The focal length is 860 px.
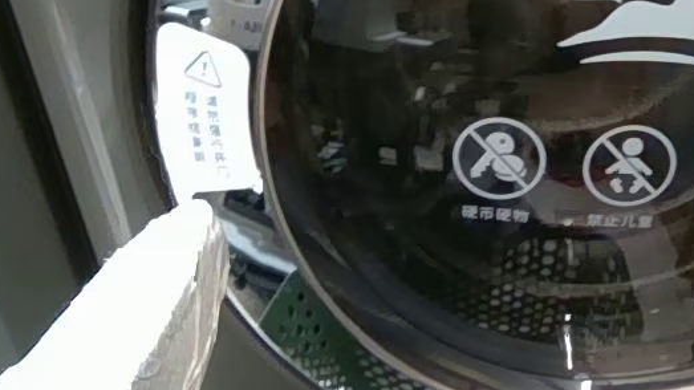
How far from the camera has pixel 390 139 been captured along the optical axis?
0.490 metres

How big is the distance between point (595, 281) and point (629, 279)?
0.071 feet

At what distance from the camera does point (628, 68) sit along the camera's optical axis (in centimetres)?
45.0

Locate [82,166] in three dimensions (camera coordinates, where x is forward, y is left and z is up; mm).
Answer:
(548, 154, 16)

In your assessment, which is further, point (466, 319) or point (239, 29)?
point (466, 319)

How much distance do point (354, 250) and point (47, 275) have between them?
0.229 metres

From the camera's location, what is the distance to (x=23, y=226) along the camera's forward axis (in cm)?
60.3

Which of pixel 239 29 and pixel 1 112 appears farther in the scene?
pixel 1 112

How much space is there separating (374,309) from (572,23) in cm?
21.7

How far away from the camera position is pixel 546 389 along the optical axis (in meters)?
0.568

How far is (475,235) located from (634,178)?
0.100 m

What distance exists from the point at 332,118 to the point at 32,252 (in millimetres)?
252

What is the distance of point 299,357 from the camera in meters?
0.582

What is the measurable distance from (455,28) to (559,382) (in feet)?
0.840

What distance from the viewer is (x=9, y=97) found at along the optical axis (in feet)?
1.850

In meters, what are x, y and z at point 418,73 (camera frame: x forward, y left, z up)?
(0.466, -0.039, 0.064)

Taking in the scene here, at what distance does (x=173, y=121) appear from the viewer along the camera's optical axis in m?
0.495

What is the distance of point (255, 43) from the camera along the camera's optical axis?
18.17 inches

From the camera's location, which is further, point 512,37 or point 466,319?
point 466,319

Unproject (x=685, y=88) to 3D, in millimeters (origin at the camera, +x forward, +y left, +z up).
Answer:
(452, -181, 58)

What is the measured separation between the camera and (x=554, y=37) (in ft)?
1.464
